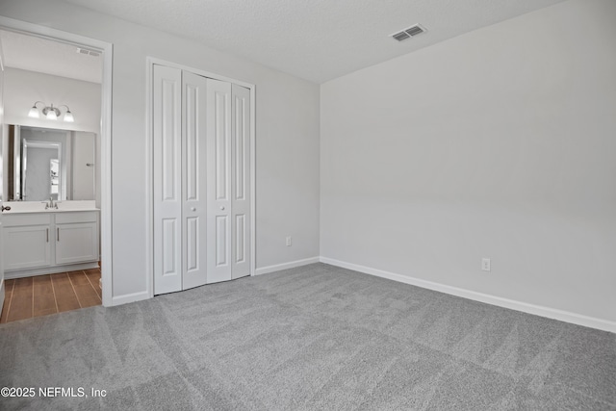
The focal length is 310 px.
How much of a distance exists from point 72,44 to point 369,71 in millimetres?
3218

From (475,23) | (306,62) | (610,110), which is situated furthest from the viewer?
(306,62)

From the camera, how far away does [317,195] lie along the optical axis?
4785 millimetres

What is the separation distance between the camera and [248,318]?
2652 mm

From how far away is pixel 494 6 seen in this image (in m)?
2.69

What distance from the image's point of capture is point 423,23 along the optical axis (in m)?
2.99

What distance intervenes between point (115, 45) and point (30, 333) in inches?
101

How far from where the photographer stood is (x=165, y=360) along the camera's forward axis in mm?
1983

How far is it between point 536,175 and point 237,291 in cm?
314

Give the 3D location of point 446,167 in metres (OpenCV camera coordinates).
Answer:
(1.51, -0.41, 3.36)

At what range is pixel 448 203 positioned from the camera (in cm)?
335

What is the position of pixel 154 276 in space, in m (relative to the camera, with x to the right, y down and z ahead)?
(-1.58, 0.73, 3.17)

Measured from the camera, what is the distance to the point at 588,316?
8.29 ft

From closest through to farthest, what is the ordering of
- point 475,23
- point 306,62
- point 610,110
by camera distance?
point 610,110
point 475,23
point 306,62

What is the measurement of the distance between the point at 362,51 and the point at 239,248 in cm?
281

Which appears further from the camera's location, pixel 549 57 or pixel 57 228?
pixel 57 228

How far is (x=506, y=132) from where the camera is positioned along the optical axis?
2924 millimetres

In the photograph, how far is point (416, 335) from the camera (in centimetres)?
235

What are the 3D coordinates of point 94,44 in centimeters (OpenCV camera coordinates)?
(-196, -148, 282)

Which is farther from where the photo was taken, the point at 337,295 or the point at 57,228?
the point at 57,228

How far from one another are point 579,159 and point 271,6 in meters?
2.94

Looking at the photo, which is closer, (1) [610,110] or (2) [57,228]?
(1) [610,110]

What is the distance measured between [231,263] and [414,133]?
2699 millimetres
